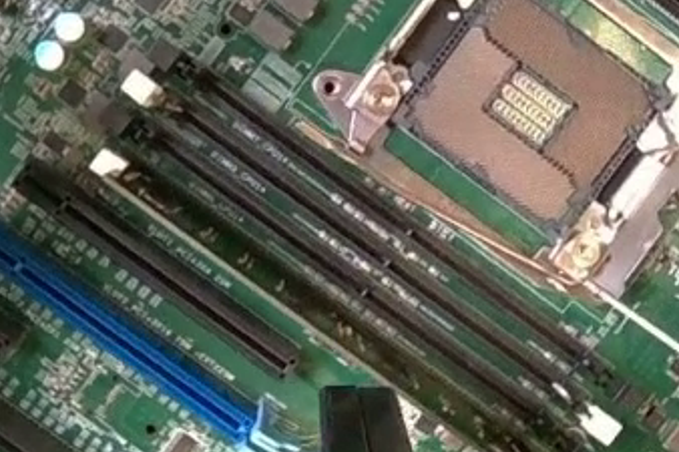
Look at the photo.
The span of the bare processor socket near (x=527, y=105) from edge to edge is 5.8 centimetres.
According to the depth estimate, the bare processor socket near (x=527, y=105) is 21.9 centimetres from the camera.
